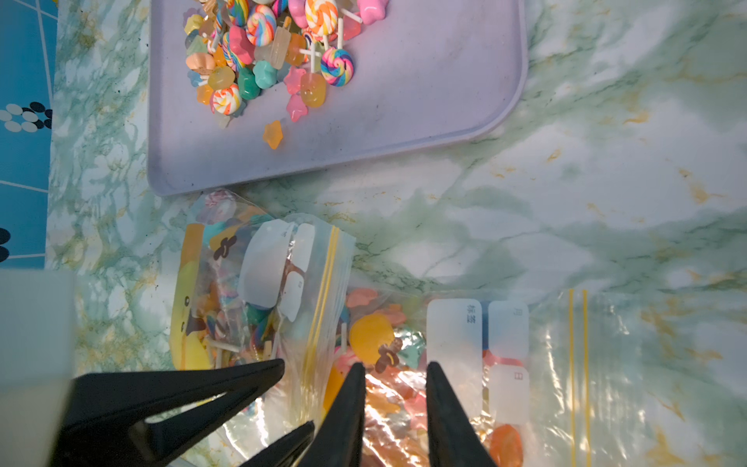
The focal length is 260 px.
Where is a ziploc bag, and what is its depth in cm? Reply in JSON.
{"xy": [499, 343], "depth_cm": 13.4}
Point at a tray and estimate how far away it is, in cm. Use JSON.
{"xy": [434, 88], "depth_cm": 17.2}
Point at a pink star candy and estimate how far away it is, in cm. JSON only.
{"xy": [291, 80], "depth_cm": 21.5}
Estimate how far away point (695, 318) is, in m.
0.12
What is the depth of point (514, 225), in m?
0.15
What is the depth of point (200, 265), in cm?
20.8
